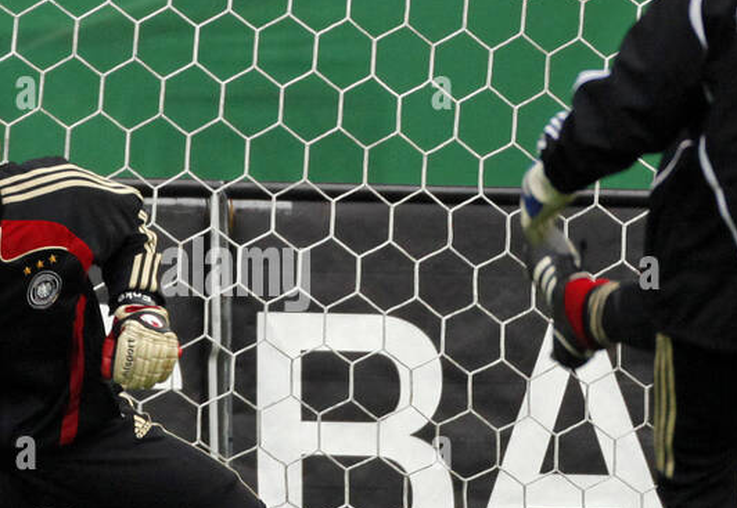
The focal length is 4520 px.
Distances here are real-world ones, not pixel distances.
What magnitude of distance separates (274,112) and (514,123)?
71cm

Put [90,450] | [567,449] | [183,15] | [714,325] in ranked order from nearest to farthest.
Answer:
1. [714,325]
2. [90,450]
3. [567,449]
4. [183,15]

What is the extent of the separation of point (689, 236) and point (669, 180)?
0.13 metres

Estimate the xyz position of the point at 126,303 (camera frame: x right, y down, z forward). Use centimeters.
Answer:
(-48, 10, 898)

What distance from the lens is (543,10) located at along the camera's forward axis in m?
13.3

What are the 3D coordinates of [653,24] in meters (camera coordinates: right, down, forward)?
(0.42, -0.34, 6.68)

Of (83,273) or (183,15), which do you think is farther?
(183,15)

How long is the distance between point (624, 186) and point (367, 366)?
182 cm

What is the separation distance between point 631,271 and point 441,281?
18.9 inches

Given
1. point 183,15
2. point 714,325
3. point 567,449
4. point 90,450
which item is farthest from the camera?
point 183,15

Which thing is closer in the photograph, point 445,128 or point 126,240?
point 126,240

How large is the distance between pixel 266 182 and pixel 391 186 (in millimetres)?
821

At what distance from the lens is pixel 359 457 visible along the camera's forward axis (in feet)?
36.3

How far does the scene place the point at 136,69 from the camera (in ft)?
42.5

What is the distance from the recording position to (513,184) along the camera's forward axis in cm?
1304

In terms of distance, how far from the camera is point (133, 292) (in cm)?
907

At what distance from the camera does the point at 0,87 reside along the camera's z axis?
42.4 ft

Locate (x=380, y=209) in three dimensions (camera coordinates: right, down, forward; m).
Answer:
(0.03, -0.11, 11.23)

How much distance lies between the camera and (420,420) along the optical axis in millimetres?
11104

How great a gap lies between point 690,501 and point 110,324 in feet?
8.43

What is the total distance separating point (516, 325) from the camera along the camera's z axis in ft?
36.8

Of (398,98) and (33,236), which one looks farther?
(398,98)

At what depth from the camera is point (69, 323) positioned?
9.38 m
